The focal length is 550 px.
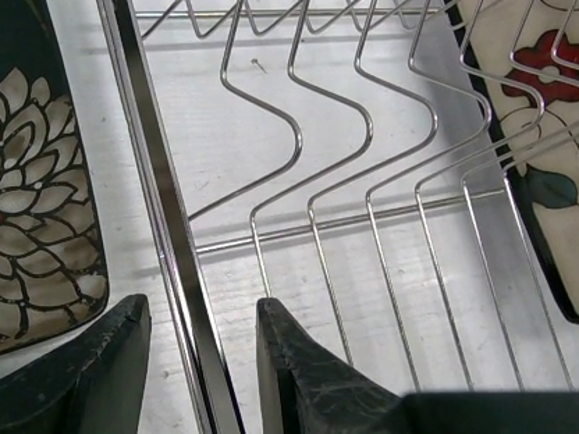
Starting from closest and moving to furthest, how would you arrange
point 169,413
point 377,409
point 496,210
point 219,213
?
point 377,409, point 169,413, point 219,213, point 496,210

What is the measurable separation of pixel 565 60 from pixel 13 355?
0.284 m

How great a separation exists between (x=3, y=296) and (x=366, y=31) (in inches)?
9.31

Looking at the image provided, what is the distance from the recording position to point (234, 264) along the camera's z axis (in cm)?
25.4

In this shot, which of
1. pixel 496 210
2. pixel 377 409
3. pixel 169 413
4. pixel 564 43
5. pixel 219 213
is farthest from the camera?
pixel 496 210

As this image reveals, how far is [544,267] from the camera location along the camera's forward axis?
0.974 ft

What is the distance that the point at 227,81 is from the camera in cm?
25.8

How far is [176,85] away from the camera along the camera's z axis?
267 mm

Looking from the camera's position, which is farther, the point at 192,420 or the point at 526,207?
the point at 526,207

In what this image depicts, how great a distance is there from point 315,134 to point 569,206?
130 millimetres

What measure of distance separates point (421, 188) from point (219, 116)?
12.0cm

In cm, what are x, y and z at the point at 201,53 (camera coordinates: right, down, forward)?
(-4.5, -8.3, 27.8)

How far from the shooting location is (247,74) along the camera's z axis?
286mm

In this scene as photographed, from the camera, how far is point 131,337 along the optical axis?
4.58 inches

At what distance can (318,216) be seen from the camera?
28.1 cm

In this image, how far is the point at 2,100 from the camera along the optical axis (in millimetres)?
216

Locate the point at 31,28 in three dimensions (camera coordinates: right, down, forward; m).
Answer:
(-0.109, -0.080, 0.222)

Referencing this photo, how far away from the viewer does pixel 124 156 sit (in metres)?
0.246

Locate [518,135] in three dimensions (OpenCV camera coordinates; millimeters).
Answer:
(117, -42, 301)

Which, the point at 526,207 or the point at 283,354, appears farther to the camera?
the point at 526,207

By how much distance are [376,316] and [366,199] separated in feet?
0.201

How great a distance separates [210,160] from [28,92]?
0.286 feet

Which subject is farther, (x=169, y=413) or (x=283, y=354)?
(x=169, y=413)
